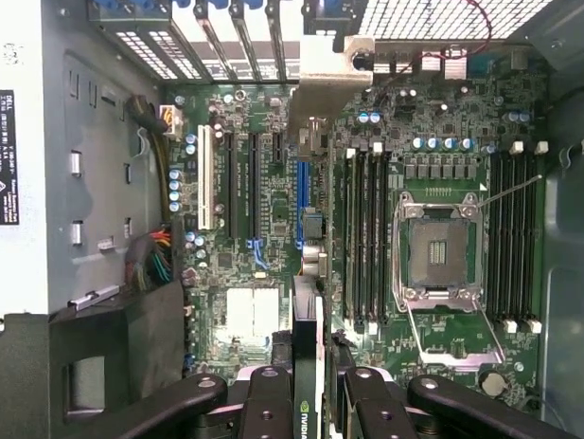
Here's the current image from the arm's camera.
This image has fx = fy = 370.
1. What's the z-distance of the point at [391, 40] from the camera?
About 28.2 cm from the camera.
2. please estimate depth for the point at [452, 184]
Looks like 31.8 cm.
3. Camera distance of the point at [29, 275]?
The camera is 18.0 cm from the point at [29, 275].
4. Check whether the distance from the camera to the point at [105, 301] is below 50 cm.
Yep
